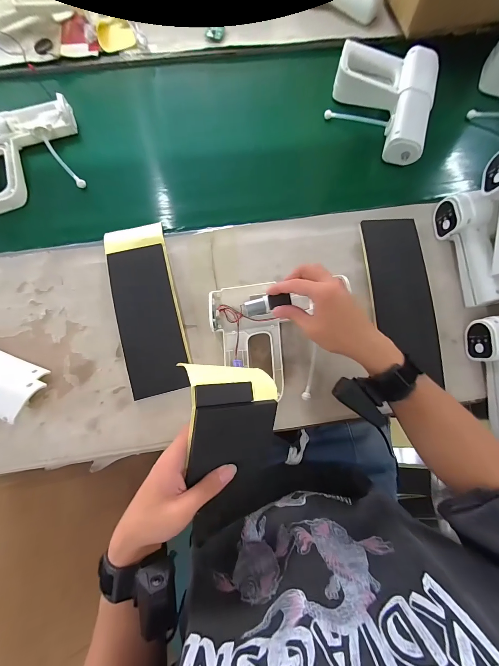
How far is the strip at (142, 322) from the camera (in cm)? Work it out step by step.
Edge pixels: (130, 228), (165, 393)
Physical span ≈ 26.8 cm
Span in the image = √((165 − 130)² + (393 − 228)²) = 169 px
Focal length ≈ 280 px
Distance = focal length × physical span / span in the image = 280 × 26.8 / 169 = 44.4 cm
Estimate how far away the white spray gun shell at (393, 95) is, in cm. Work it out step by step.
Edge pixels: (385, 52), (385, 162)
Physical span ≈ 20.4 cm
Span in the image = 162 − 52 = 110 px
Distance = focal length × physical span / span in the image = 280 × 20.4 / 110 = 51.9 cm
